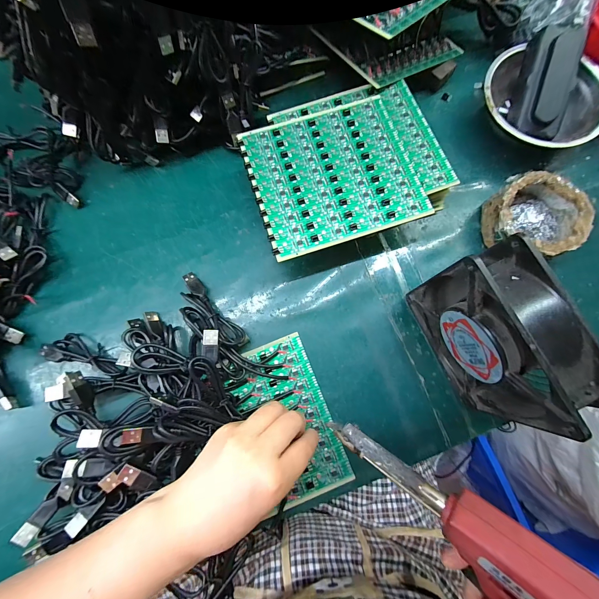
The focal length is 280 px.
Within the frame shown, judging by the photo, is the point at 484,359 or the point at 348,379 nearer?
the point at 484,359

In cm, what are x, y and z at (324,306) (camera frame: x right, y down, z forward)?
(2.6, 0.7, 28.6)

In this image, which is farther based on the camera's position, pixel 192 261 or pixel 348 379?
pixel 192 261

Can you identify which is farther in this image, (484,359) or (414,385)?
(414,385)

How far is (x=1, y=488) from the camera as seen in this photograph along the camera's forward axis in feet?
0.861

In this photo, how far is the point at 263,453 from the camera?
0.189 m

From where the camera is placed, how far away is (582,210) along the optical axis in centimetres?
25.3

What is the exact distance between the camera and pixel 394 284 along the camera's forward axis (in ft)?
0.940

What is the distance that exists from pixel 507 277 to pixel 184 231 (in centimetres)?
30.2

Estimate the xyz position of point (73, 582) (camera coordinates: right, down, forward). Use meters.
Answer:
(-0.134, 0.168, 0.169)

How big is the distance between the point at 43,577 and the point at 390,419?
267 mm

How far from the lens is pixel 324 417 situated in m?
0.264

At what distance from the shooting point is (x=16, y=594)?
0.561 ft

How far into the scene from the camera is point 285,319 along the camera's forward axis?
285mm

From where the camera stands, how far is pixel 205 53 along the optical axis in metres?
0.248

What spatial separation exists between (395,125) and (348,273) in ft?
0.523

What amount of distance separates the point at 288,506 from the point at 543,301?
255 millimetres

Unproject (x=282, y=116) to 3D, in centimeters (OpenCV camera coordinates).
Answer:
(-1.8, -19.3, 28.8)

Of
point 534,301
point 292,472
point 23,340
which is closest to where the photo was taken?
point 534,301

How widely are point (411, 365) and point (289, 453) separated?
5.74 inches

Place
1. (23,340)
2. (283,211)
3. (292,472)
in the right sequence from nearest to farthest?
(292,472) < (283,211) < (23,340)

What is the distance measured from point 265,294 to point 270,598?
0.957 ft

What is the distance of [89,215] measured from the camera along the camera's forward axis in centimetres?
31.7
